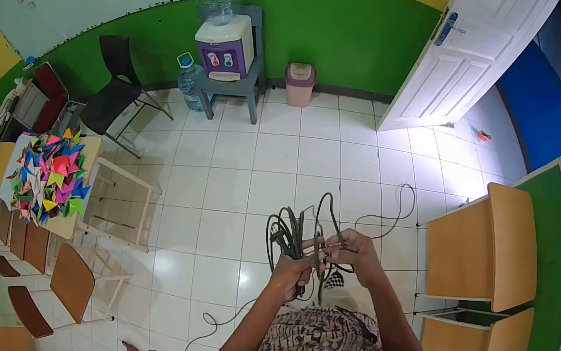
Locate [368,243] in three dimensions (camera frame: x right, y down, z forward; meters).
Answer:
(0.178, 0.132, 0.441)

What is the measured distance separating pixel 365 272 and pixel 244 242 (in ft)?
3.694

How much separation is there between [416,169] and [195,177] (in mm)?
1646

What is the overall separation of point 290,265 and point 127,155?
5.908 feet

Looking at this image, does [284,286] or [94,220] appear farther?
[94,220]

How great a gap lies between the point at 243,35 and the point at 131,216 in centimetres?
145.4

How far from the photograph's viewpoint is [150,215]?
147.1cm

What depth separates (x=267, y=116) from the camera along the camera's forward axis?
1.773 m

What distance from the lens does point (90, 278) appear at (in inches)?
35.23

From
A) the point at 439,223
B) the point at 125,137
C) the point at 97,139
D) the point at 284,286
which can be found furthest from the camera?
the point at 125,137

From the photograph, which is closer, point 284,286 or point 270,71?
point 284,286

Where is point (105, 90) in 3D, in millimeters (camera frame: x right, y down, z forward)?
(-1369, -732, 1428)

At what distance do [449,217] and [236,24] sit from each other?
1490 mm

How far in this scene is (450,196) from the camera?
154.5 centimetres

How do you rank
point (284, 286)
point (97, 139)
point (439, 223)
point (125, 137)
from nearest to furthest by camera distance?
1. point (284, 286)
2. point (97, 139)
3. point (439, 223)
4. point (125, 137)

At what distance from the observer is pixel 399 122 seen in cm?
163.2

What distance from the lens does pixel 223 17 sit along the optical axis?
3.633 ft

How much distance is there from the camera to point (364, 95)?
6.031 feet

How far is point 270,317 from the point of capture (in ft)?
1.363

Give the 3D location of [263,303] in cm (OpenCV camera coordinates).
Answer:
(-3.3, 24.6, 41.2)

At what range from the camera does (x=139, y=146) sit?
1.698m

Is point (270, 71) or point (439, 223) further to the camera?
point (270, 71)

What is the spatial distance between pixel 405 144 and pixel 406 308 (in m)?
1.223
